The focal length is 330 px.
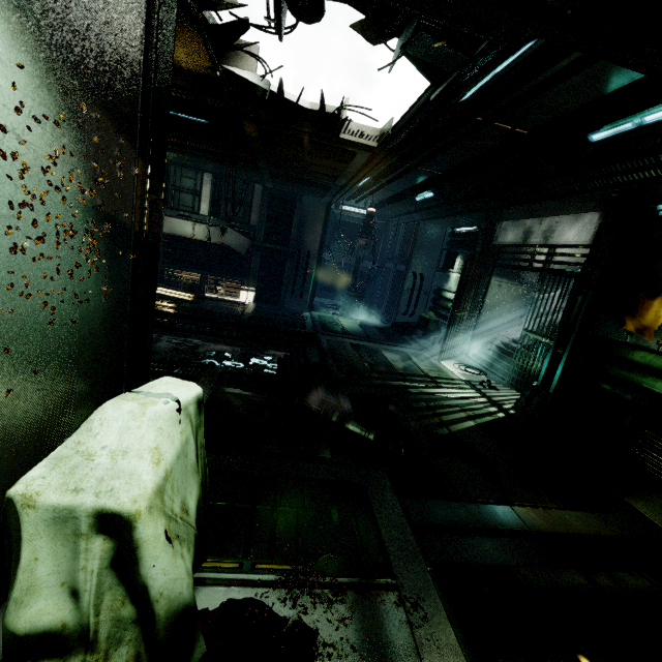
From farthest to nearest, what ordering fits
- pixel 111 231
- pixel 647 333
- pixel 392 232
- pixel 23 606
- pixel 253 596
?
pixel 392 232 > pixel 647 333 > pixel 111 231 > pixel 253 596 > pixel 23 606

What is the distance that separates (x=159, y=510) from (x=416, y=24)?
3.54 meters

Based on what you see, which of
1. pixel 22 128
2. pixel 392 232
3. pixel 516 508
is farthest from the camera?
pixel 392 232

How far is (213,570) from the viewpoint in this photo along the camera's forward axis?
183cm

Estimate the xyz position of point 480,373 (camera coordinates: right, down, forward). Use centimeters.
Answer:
(421, 121, 932)

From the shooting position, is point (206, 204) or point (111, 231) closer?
point (111, 231)

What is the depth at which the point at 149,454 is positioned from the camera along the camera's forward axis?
4.34ft

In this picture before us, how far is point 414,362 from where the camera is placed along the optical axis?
29.8 feet

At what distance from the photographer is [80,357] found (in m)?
1.80

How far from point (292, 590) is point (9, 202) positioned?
2120mm

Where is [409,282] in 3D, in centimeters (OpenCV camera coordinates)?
(323, -199, 1368)

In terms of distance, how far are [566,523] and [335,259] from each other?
47.2 ft

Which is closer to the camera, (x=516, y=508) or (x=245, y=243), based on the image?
(x=516, y=508)

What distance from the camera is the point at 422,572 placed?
2.08 metres

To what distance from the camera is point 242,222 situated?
12297mm

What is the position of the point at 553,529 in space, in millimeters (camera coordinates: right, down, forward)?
(2481, 2204, 3684)

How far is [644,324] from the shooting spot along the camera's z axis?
18.0 ft

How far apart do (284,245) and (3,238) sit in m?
11.7

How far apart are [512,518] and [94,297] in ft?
14.7

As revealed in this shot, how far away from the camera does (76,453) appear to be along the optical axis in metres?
1.25

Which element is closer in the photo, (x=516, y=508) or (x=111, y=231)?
(x=111, y=231)

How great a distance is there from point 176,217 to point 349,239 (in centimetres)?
793

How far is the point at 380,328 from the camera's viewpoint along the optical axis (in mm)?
12812
